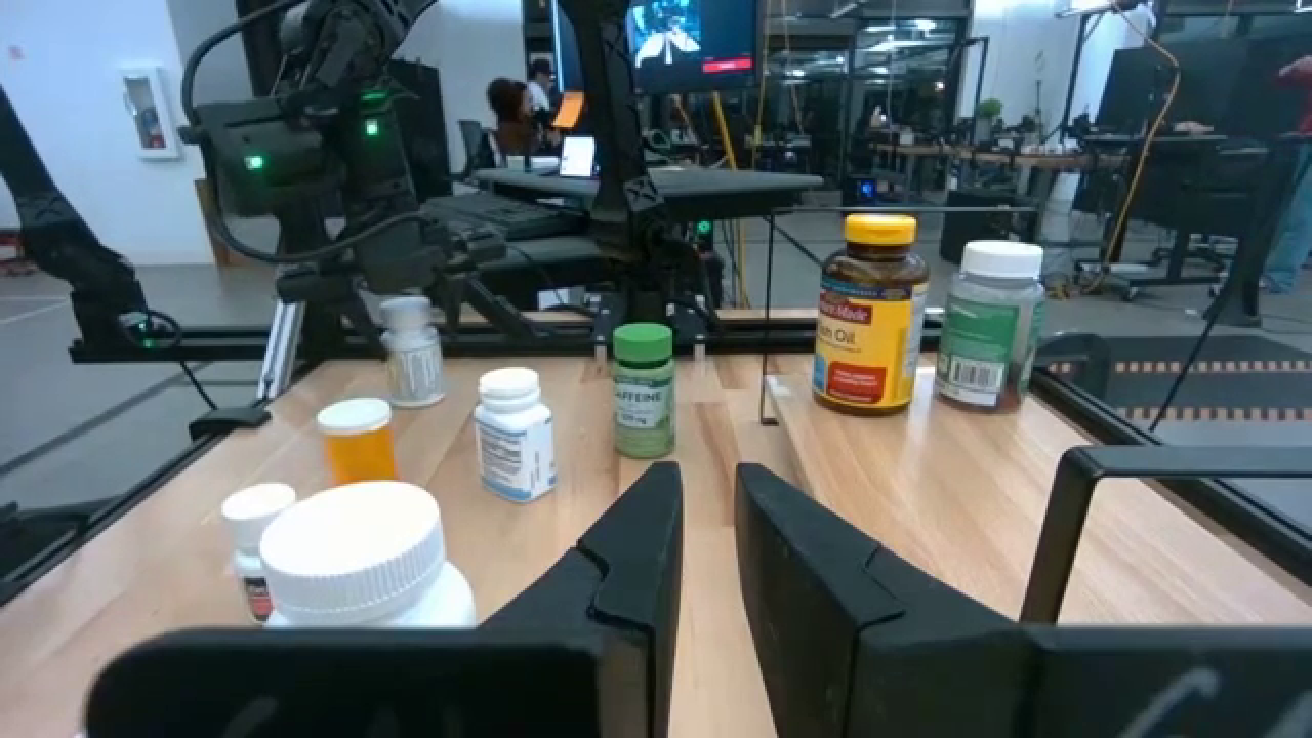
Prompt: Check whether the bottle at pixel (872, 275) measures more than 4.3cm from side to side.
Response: Yes.

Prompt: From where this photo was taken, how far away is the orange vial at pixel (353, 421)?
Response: Approximately 42.7cm.

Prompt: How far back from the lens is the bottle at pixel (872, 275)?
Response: Approximately 44.3cm.

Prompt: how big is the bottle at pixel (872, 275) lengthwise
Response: Approximately 13.5cm.

